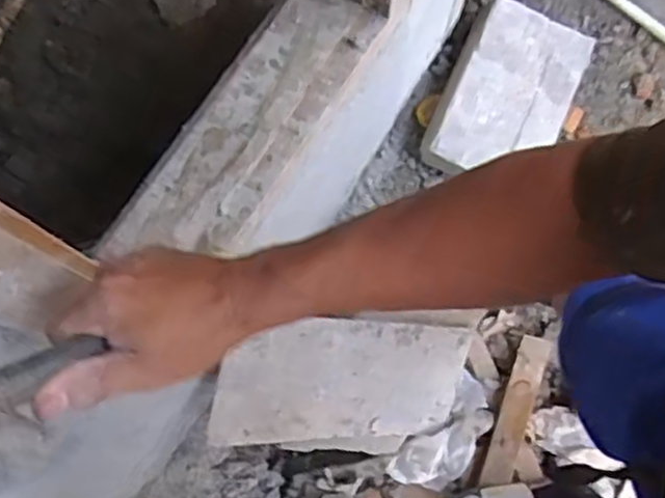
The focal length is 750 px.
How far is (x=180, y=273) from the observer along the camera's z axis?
1.347ft

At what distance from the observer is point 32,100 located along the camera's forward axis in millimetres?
1278

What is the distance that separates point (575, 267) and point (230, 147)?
0.458 metres

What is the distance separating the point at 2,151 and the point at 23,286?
3.133ft

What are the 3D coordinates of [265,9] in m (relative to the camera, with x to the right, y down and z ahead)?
(-0.113, -0.408, 1.295)

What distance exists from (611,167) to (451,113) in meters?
0.872

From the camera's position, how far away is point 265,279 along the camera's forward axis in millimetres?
407

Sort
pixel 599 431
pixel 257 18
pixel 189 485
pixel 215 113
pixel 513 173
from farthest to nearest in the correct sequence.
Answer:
1. pixel 257 18
2. pixel 189 485
3. pixel 599 431
4. pixel 215 113
5. pixel 513 173

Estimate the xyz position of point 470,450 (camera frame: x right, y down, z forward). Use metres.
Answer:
(0.224, 0.328, 1.204)

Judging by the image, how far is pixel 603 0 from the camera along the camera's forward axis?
1346 millimetres

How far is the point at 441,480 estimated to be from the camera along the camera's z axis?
1.188m

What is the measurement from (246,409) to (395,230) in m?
0.674

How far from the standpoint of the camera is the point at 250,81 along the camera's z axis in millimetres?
778

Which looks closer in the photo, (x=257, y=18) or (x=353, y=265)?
(x=353, y=265)

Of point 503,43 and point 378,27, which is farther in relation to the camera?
point 503,43

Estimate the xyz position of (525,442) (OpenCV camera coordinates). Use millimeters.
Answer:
(320, 322, 1229)

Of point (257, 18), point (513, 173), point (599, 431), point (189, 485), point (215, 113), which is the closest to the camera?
point (513, 173)

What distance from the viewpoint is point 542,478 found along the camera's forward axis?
1.210 m

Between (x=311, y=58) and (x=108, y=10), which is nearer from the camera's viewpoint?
(x=311, y=58)

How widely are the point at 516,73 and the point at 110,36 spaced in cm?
68.9

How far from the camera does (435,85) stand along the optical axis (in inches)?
50.90

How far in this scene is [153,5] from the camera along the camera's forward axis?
4.315 ft

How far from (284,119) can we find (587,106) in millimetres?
776
